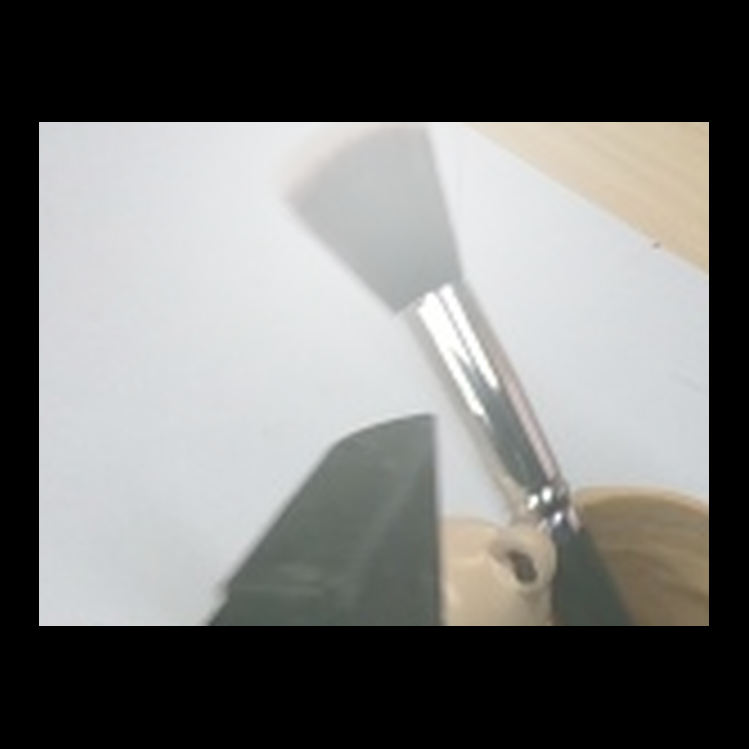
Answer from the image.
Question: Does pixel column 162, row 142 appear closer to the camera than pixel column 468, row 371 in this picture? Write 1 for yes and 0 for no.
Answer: 0

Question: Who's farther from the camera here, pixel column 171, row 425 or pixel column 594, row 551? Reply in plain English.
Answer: The more distant is pixel column 171, row 425.

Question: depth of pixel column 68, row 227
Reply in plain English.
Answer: I'd say 36.0 centimeters.

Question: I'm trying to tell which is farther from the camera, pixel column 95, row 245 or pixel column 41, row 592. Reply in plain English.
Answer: Pixel column 95, row 245 is the farther one.

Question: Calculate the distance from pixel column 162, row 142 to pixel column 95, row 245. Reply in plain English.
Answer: 5.8 centimeters

